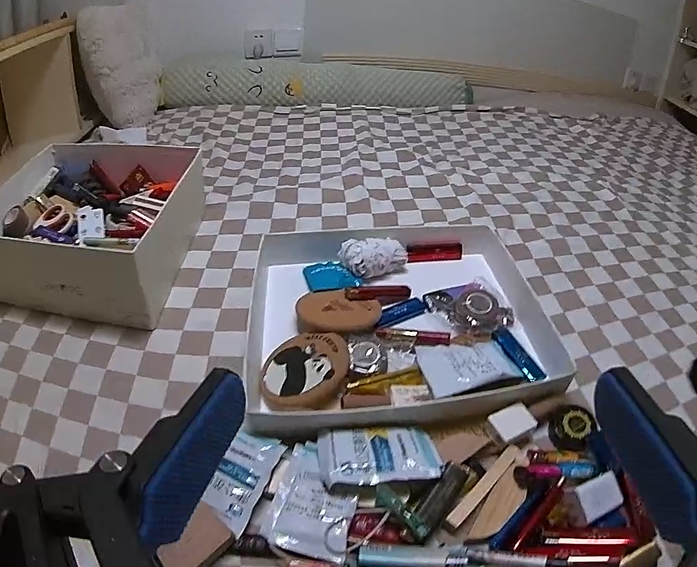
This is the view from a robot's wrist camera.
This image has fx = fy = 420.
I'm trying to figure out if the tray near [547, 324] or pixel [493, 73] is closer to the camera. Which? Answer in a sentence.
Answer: Looking at the tray near [547, 324] and pixel [493, 73], the camera sits closer to the tray near [547, 324].
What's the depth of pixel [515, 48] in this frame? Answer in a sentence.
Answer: The photo places pixel [515, 48] at a depth of 111.6 cm.
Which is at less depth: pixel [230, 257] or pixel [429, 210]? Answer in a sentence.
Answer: When pixel [230, 257] and pixel [429, 210] are compared by distance to the camera, the closer is pixel [230, 257].
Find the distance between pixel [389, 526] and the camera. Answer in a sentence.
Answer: Pixel [389, 526] has a depth from the camera of 28.7 cm.
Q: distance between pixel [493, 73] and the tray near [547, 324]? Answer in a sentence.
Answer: The vector from pixel [493, 73] to the tray near [547, 324] has a length of 107.2 cm.
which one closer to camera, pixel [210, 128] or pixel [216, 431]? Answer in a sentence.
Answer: When pixel [210, 128] and pixel [216, 431] are compared by distance to the camera, the closer is pixel [216, 431].
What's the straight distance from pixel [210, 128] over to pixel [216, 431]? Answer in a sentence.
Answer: The straight-line distance between pixel [210, 128] and pixel [216, 431] is 94.6 cm.
